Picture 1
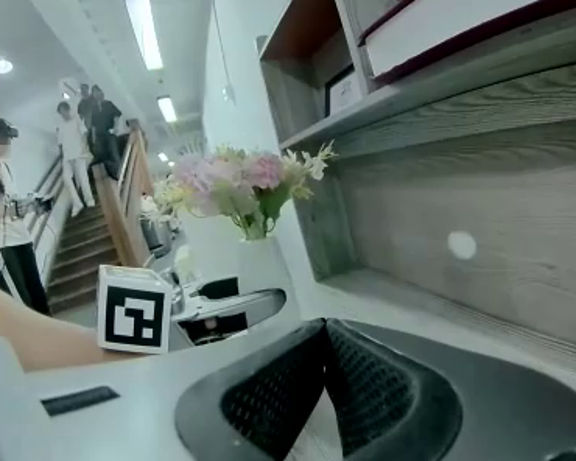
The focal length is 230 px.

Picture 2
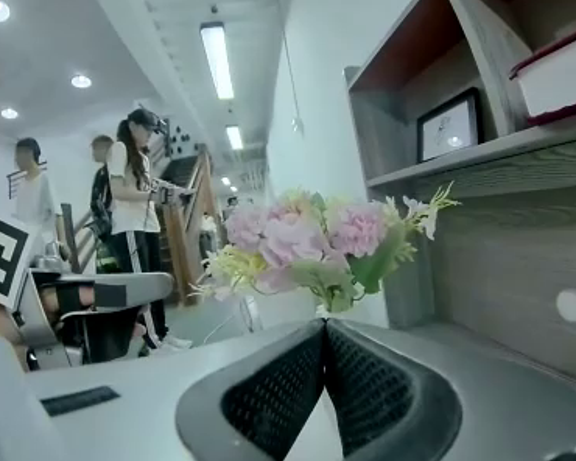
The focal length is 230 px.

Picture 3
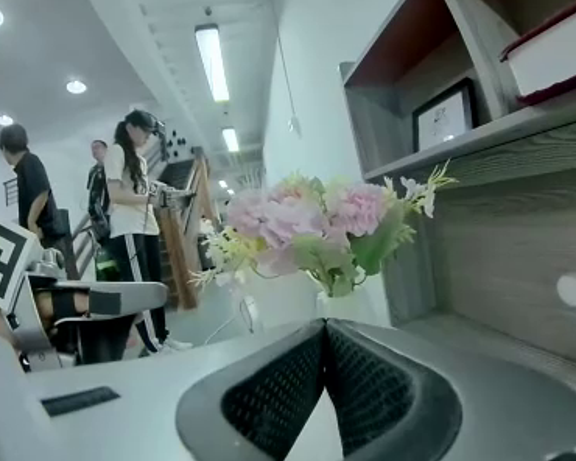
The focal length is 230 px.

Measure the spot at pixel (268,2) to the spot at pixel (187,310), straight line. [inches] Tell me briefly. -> About 113.9 inches apart.
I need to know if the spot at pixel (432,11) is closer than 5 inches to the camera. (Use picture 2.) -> nope
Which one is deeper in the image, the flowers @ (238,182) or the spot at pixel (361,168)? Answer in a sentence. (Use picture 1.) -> My answer is the spot at pixel (361,168).
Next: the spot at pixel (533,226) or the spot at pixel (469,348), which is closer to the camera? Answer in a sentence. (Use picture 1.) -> The spot at pixel (533,226) sits closer.
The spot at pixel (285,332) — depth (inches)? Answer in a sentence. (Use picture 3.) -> It's 3.9 inches away.
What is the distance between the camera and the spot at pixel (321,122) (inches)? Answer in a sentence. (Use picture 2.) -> I'd estimate 41.7 inches.
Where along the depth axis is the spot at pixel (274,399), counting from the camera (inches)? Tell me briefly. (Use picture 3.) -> Estimated at 3.1 inches.
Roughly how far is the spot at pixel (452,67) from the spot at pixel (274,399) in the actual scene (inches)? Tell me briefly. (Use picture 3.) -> About 18.8 inches.
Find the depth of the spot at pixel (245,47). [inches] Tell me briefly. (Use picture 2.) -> Roughly 77.9 inches from the viewpoint.
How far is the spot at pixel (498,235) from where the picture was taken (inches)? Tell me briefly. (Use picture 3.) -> Roughly 11.1 inches from the viewpoint.
